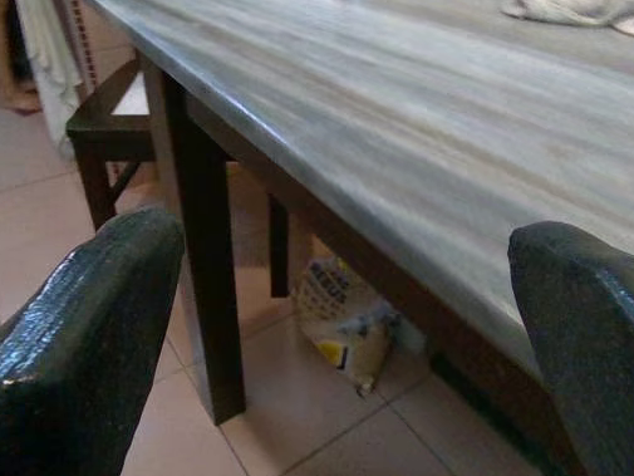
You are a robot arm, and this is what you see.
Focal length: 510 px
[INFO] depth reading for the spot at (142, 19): 40.1cm.
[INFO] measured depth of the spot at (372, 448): 89.3cm.
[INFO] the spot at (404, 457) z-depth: 88.4cm.
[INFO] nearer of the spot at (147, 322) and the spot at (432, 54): The spot at (147, 322).
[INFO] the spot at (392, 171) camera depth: 21.7cm.
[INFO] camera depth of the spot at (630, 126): 25.9cm.
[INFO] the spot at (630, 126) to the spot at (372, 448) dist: 76.0cm.
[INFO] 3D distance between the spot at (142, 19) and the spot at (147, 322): 39.0cm.
